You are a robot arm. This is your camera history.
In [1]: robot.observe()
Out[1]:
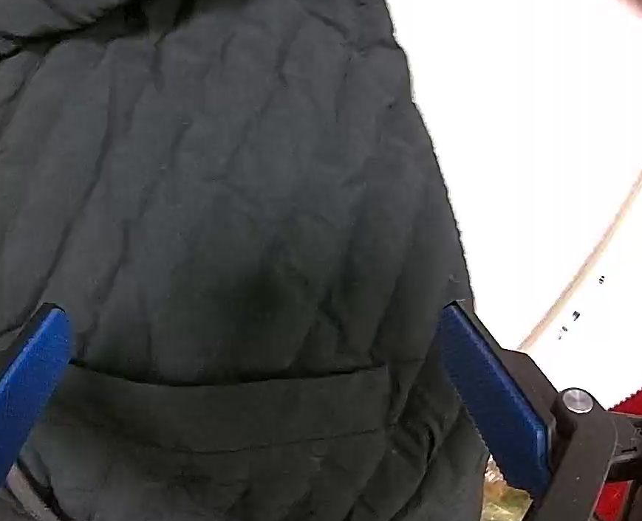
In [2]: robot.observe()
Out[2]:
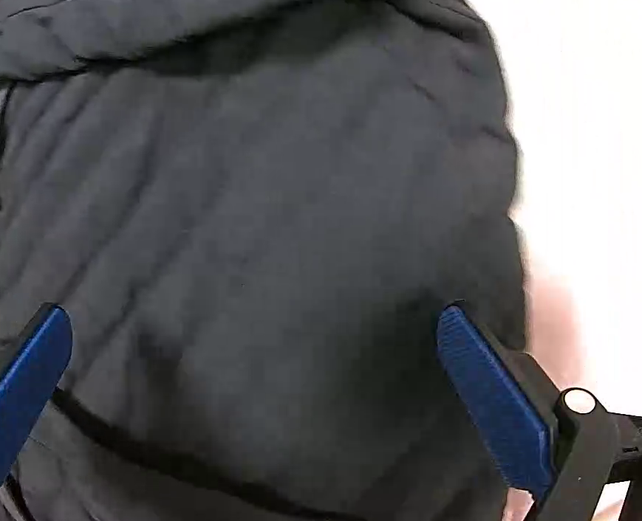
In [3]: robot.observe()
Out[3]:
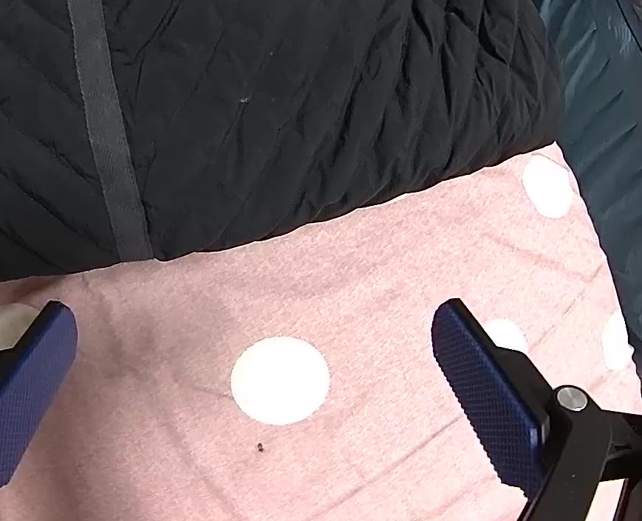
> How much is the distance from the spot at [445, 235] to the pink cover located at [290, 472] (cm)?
22.8 cm
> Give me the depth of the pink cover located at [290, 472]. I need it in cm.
32.4 cm
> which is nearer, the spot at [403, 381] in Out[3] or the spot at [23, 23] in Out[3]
the spot at [23, 23] in Out[3]
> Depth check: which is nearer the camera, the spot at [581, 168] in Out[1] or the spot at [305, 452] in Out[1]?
the spot at [305, 452] in Out[1]
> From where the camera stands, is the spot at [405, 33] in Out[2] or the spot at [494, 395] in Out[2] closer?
the spot at [494, 395] in Out[2]
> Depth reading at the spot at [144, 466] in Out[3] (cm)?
29.5 cm
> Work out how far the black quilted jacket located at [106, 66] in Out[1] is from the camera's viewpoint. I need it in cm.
14.2 cm
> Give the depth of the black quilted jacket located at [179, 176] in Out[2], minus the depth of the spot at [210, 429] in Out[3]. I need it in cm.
-18.2 cm
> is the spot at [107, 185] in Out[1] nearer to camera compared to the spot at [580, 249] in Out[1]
yep
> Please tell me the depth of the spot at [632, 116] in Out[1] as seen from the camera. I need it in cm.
18.2 cm
